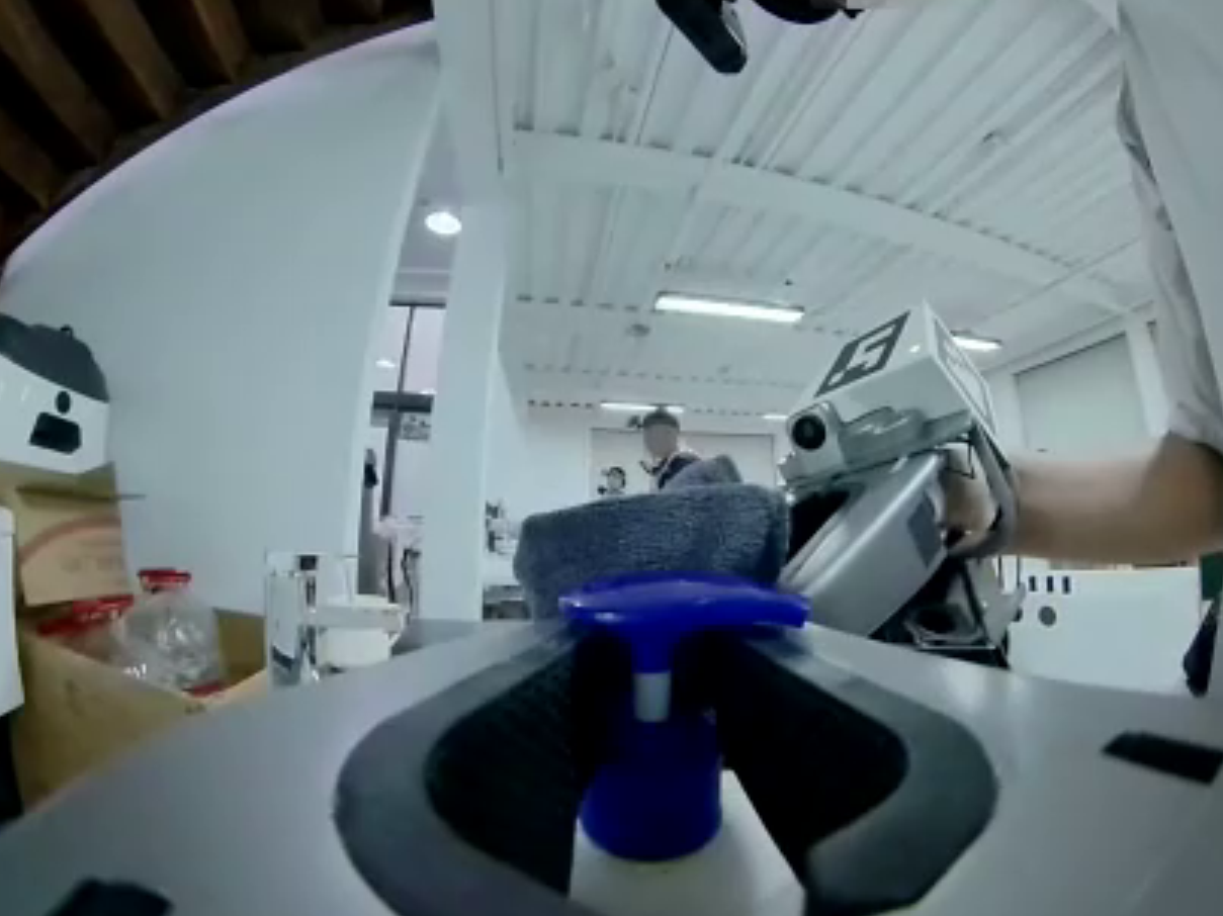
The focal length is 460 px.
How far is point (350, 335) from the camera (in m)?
1.13
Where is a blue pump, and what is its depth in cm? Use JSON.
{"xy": [660, 668], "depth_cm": 8.5}
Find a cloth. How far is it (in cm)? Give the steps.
Location: (650, 532)
Endpoints: (512, 562), (788, 519)
Span in pixels = sqrt((788 - 512)^2 + (562 - 519)^2) = 279 px
Real span: about 7.2 cm
Distance = focal length * real span / span in pixels = 460 * 7.2 / 279 = 11.9 cm
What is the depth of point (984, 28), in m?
1.38
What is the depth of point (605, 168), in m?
2.18
